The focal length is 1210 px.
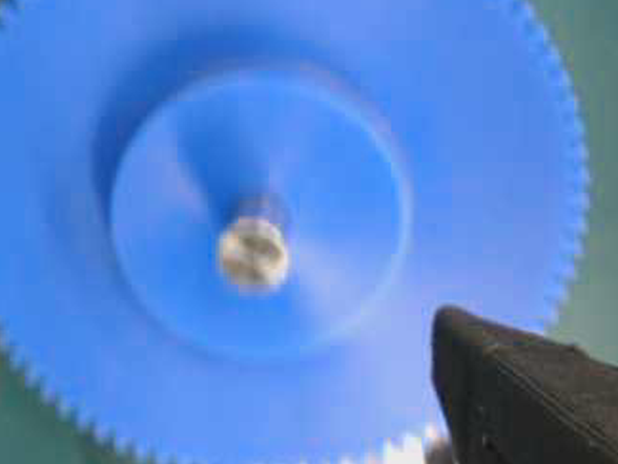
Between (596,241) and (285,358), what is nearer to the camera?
(285,358)

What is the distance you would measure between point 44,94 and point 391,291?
7.5cm

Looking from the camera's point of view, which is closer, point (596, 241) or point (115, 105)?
point (115, 105)

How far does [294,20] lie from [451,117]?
34 mm

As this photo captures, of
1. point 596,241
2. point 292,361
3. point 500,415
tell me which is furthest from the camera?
point 596,241

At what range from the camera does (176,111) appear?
216 millimetres

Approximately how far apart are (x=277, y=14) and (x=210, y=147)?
0.03 meters

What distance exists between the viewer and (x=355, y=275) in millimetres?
226

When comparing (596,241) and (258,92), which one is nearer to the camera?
(258,92)

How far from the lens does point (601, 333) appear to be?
29.4 cm

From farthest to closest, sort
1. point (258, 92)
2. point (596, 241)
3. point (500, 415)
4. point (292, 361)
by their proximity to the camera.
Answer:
point (596, 241)
point (292, 361)
point (258, 92)
point (500, 415)

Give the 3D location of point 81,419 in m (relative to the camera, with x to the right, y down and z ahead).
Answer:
(-0.047, 0.039, 0.248)

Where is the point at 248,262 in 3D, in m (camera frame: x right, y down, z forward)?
(-0.010, 0.005, 0.206)

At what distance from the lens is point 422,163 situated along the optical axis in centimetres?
22.7

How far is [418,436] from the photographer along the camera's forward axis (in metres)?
0.25

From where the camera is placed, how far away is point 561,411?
4.61 inches

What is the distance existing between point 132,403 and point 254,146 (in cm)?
6.4

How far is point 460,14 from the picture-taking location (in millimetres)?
219

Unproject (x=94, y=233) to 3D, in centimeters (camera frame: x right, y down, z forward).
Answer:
(-4.1, 0.0, 23.2)

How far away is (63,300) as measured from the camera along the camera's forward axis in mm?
237

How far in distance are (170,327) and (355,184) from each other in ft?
0.15

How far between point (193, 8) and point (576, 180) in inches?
3.06

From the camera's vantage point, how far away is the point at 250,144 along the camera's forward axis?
21.7 centimetres
